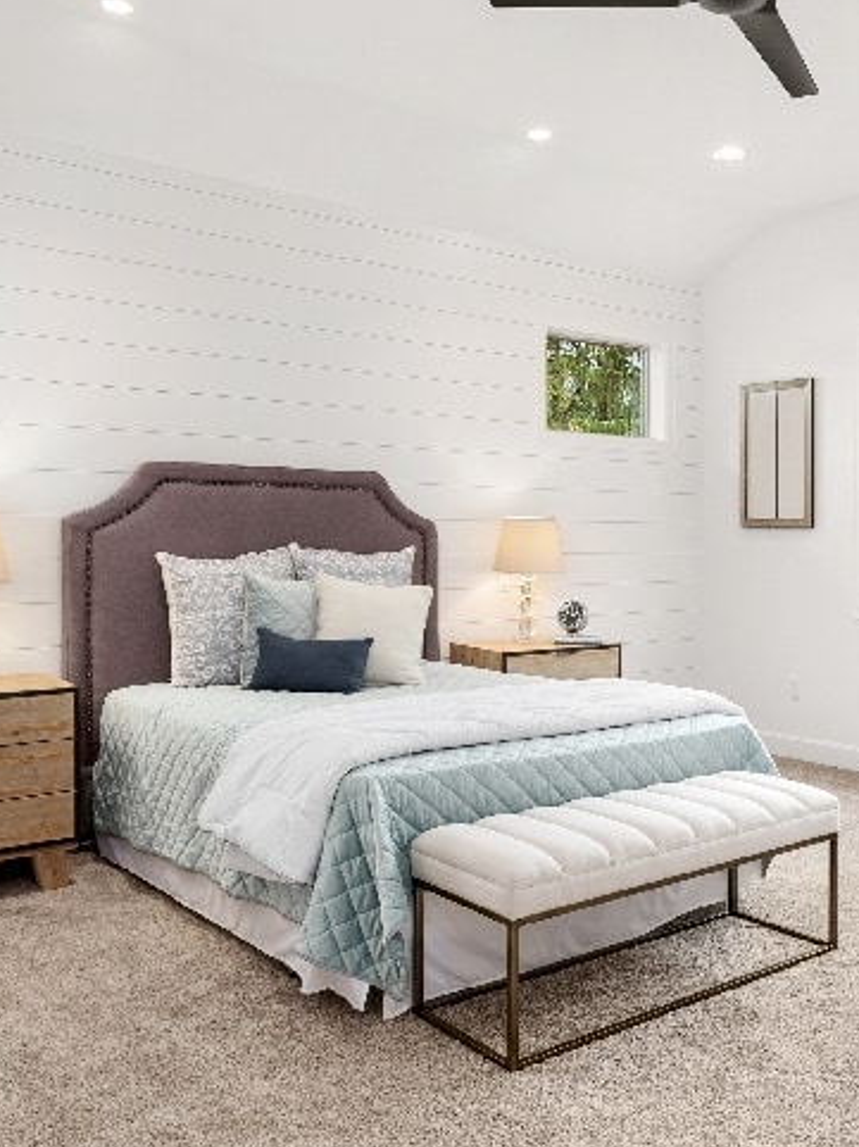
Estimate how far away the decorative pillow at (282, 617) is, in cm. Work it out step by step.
Endpoints: (249, 573), (249, 683)
Physical size ~ 41.7 cm
Apparent size = 683 - 573 = 110 px
Focal length ~ 1190 px
Depth = focal length * physical size / apparent size = 1190 * 41.7 / 110 = 451.1 cm
